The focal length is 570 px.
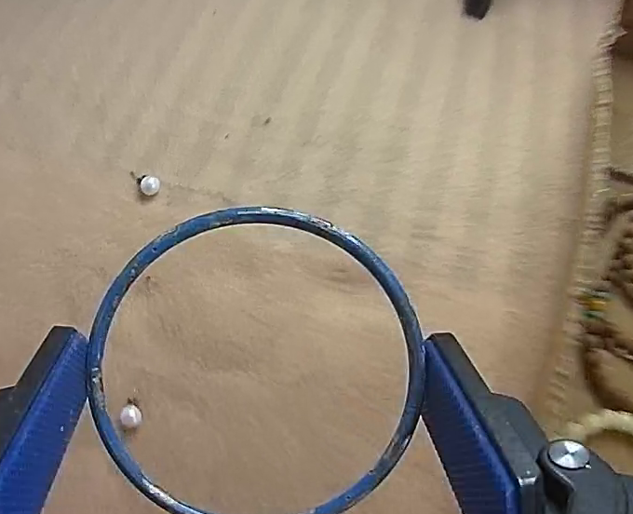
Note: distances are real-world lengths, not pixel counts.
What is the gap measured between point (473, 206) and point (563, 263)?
0.05 meters

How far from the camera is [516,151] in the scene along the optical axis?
0.25 m

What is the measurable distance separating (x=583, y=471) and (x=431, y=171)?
190 mm

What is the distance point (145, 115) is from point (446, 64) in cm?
15.5

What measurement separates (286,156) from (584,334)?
5.93 inches

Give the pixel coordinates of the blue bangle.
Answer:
[256,365]

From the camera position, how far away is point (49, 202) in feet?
0.83

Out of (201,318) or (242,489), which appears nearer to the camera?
(242,489)

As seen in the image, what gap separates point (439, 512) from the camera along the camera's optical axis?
0.639ft

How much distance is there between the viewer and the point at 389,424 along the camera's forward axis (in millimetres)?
209

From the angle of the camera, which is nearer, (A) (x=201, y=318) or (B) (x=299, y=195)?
(A) (x=201, y=318)

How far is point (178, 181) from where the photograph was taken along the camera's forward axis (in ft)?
0.84

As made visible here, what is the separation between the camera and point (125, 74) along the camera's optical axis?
284 mm

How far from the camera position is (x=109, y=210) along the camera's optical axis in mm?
250

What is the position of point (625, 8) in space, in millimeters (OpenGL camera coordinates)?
(158, 116, -236)

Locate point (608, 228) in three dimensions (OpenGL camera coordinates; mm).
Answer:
(126, 9, -224)

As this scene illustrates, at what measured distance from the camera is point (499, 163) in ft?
0.82

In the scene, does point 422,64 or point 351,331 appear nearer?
point 351,331
